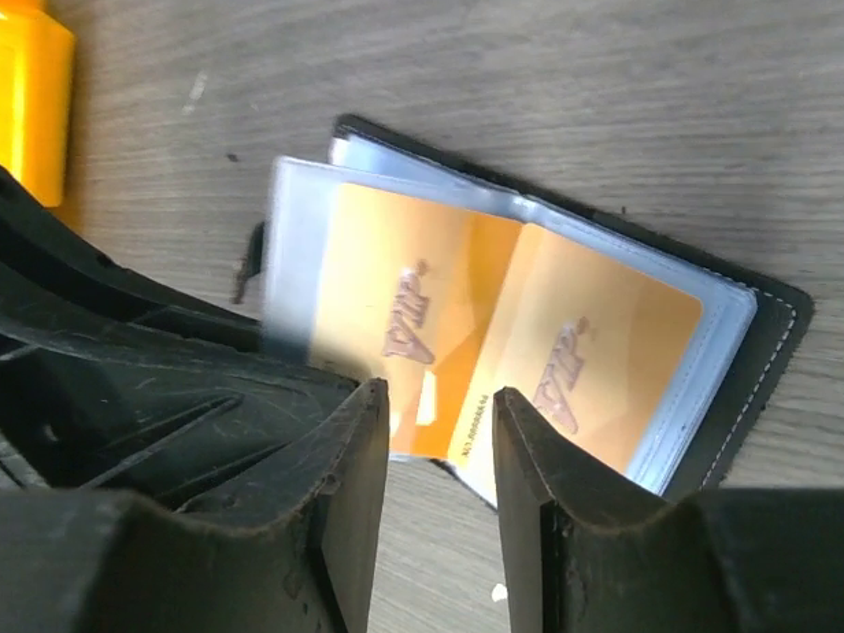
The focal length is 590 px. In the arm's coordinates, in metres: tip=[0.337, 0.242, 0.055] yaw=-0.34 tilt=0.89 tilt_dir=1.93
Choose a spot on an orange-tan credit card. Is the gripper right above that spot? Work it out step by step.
Orange-tan credit card: pixel (595, 367)
Where the gripper would land: (521, 361)
Offset right in the picture ≈ 0.023 m
Offset up in the picture ≈ 0.003 m
Picture right, in the arm's axes = (cos(yaw), sin(yaw)) = (cos(-0.34), sin(-0.34)) = (0.943, -0.333)
Picture up, in the arm's axes = (-sin(yaw), cos(yaw)) = (0.333, 0.943)
Move = offset right · picture right + offset up · picture up = 0.023 · (0.943, -0.333) + 0.003 · (0.333, 0.943) = (0.023, -0.005) m
New position = tip + move = (0.337, 0.242) + (0.023, -0.005) = (0.360, 0.237) m
Distance to move = √(0.023² + (-0.005)²) = 0.024 m
Lined up (within 0.02 m)? 0.024 ≥ 0.02, so no
